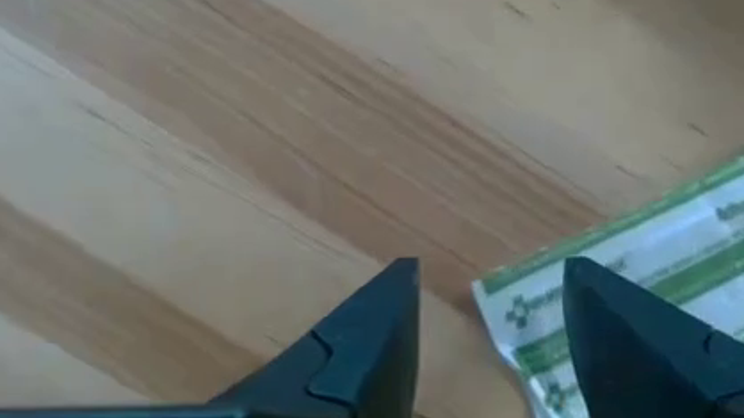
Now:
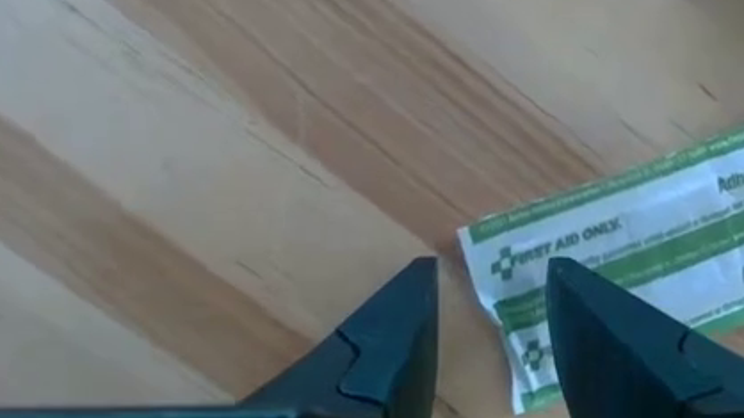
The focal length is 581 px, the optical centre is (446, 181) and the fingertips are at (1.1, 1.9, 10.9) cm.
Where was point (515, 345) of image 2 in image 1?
[536, 389]
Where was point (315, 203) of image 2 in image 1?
[334, 273]
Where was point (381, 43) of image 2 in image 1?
[384, 118]
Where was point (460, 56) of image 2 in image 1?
[459, 121]
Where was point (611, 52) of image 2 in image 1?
[601, 102]
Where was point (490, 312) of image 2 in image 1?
[509, 359]
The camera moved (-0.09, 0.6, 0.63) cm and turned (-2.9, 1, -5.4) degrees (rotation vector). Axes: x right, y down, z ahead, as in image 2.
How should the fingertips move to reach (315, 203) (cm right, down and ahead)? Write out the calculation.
In image 1: (334, 273)
Lens distortion: small
Corrected for the turn = (334, 273) rotated by (2.9, -1, 5.4) degrees = (317, 232)
Shift in y = 232 − 203 = 29 px
Pixels from centre = 232 − 181 = 51 px
Depth = (focal length × move down − pixels from centre × move ahead) ÷ shift = (581 × 0.6 − 51 × 0.63) ÷ 29 = (348.6 − 32.13) ÷ 29 = 316.47 ÷ 29 = 10.9 cm
Right of the camera = (x − centre x) × depth ÷ focal length = (315 − 446) × 10.9 ÷ 581 = -2.5 cm
Down from the camera = (y − centre y) × depth ÷ focal length = (203 − 181) × 10.9 ÷ 581 = 0.4 cm
Offset = (right, down, depth) − fingertips = (-2.5, 0.4, 10.9) − (1.1, 1.9, 10.9) = (-3.6, -1.5, 0.0) cm
Between the fingers? maybe
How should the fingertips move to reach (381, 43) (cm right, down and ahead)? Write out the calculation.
In image 1: (384, 118)
Lens distortion: small
Corrected for the turn = (384, 118) rotated by (2.9, -1, 5.4) degrees = (381, 82)
Shift in y = 82 − 43 = 39 px
Pixels from centre = 82 − 181 = -99 px
Depth = (focal length × move down − pixels from centre × move ahead) ÷ shift = (581 × 0.6 − (-99) × 0.63) ÷ 39 = (348.6 − (-62.37)) ÷ 39 = 410.97 ÷ 39 = 10.5 cm
Right of the camera = (x − centre x) × depth ÷ focal length = (381 − 446) × 10.5 ÷ 581 = -1.2 cm
Down from the camera = (y − centre y) × depth ÷ focal length = (43 − 181) × 10.5 ÷ 581 = -2.5 cm
Offset = (right, down, depth) − fingertips = (-1.2, -2.5, 10.5) − (1.1, 1.9, 10.9) = (-2.3, -4.4, -0.4) cm
Between the fingers? no
